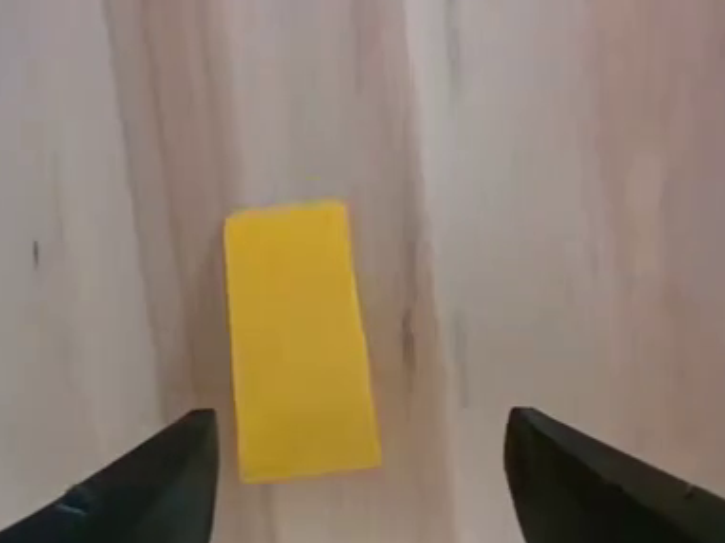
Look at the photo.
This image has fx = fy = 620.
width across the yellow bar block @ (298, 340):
3 centimetres
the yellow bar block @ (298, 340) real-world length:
6 centimetres
